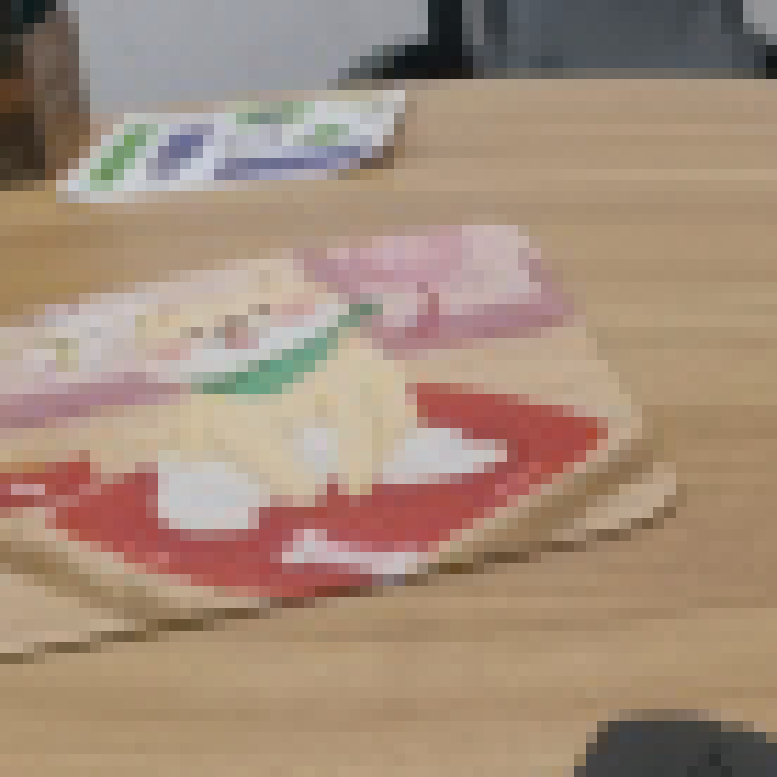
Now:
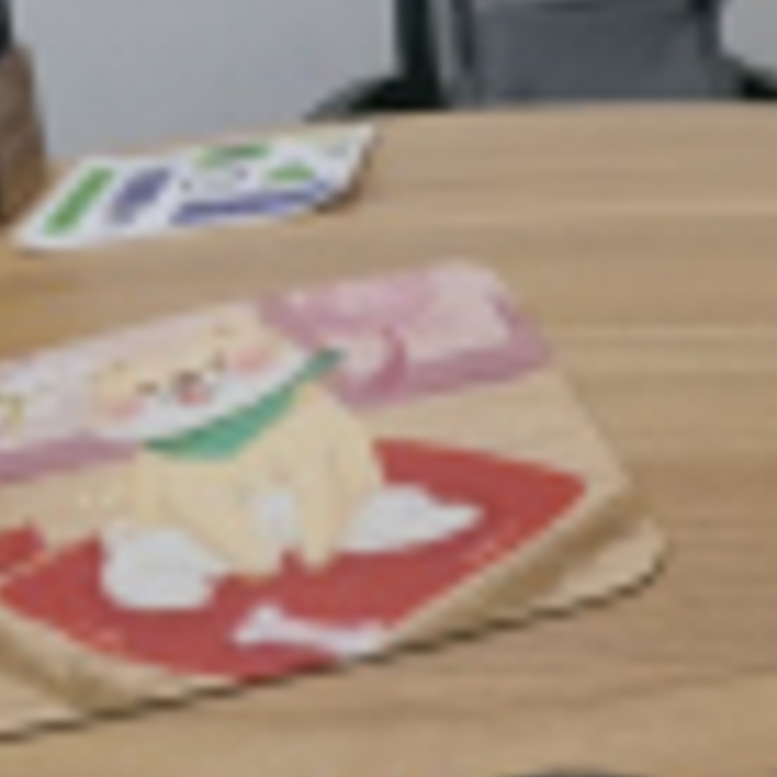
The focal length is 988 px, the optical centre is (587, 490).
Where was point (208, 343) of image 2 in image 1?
[251, 291]
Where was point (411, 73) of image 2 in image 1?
[438, 40]
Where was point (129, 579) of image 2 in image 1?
[179, 506]
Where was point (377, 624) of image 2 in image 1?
[412, 549]
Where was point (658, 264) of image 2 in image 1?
[679, 230]
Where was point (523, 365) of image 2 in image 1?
[550, 319]
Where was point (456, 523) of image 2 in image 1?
[487, 459]
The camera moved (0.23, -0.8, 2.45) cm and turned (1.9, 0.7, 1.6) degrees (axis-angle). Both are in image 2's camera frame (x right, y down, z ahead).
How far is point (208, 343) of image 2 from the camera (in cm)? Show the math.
Match in image 1: (251, 291)
Lens distortion: too large to triangulate
Depth ≈ 37.1 cm
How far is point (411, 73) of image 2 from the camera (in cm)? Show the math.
Match in image 1: (438, 40)
Lens distortion: too large to triangulate
Depth ≈ 119.2 cm
